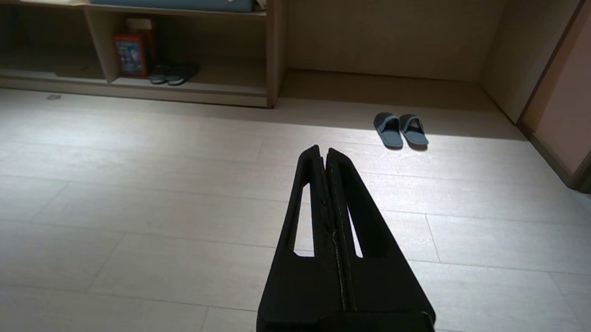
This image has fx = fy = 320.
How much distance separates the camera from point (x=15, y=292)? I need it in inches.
Roughly 31.0 in.
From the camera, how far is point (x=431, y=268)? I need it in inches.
Roughly 35.0 in.
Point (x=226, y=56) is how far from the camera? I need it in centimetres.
Roughly 194.2 cm.
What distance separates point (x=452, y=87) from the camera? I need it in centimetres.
Roughly 186.8 cm.
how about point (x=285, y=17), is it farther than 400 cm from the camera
No.
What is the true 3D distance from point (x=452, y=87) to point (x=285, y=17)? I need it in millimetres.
Roughly 1042 mm.
